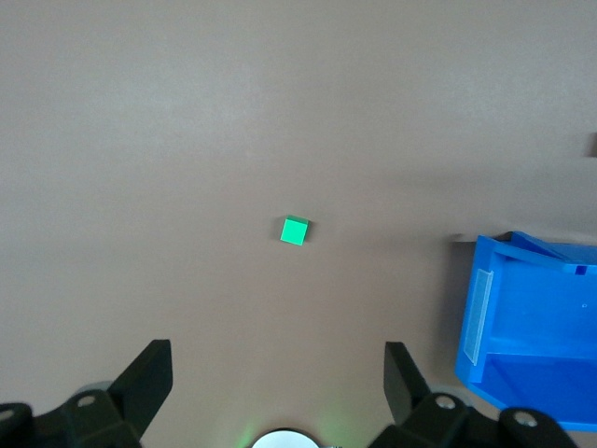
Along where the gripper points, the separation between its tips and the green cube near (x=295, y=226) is 39.9 cm.
